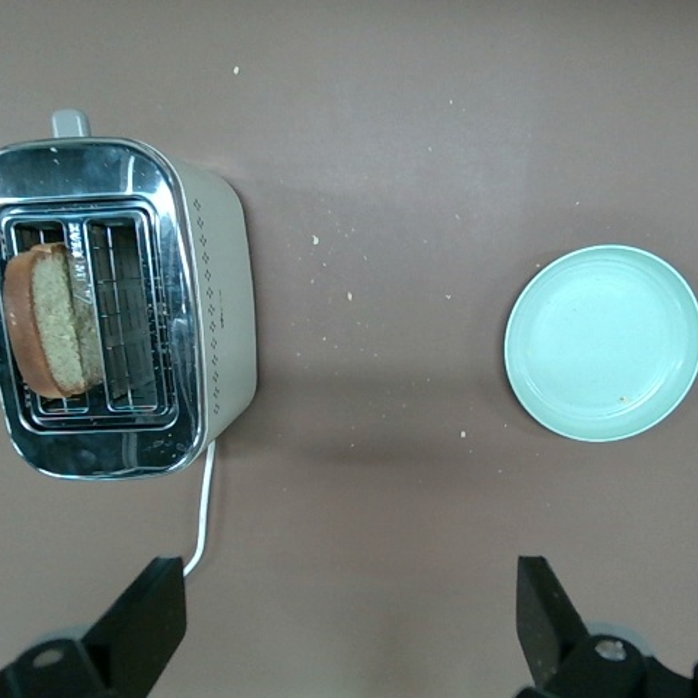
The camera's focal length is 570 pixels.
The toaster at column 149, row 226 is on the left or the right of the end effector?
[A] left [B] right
A
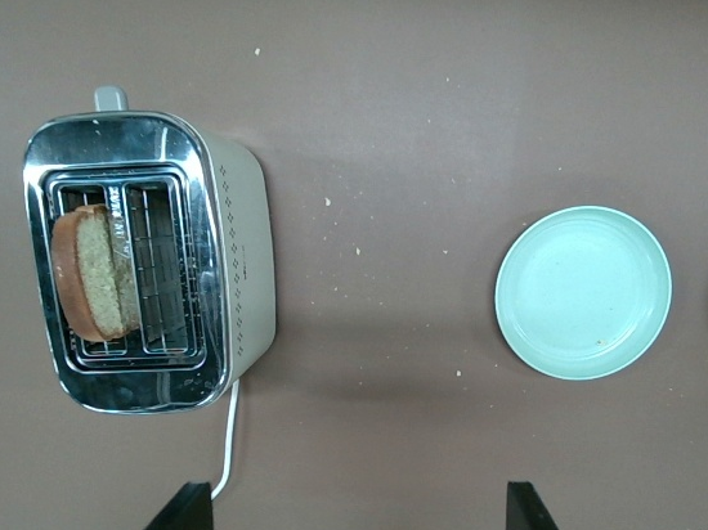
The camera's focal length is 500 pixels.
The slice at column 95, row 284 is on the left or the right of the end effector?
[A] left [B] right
A
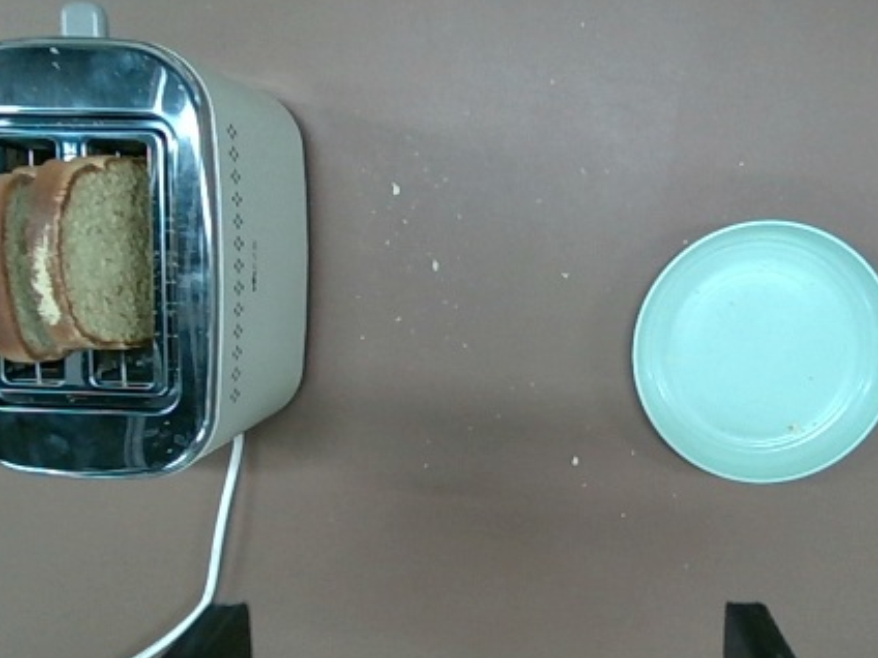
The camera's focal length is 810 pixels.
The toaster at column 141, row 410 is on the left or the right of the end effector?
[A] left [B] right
A
